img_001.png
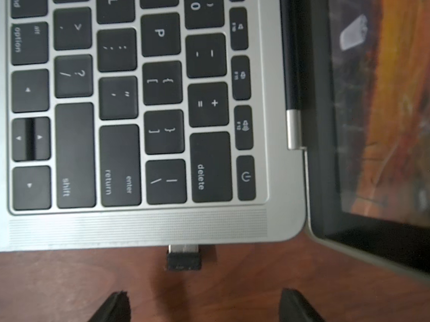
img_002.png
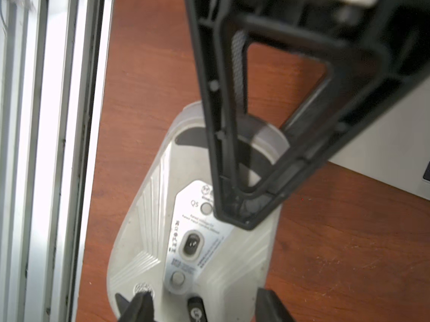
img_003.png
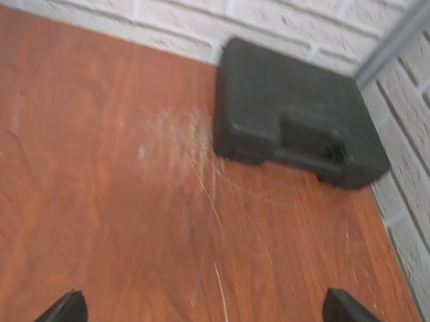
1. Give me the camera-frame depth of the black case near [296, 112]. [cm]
About 34.3 centimeters
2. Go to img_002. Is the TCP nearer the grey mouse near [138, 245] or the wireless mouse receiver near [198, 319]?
The wireless mouse receiver
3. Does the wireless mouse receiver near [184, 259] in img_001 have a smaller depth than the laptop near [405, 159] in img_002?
Yes
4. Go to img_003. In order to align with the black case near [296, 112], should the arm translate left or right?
Right
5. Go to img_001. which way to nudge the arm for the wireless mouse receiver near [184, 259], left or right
Left
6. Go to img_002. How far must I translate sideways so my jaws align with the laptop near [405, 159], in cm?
18.2 centimeters right
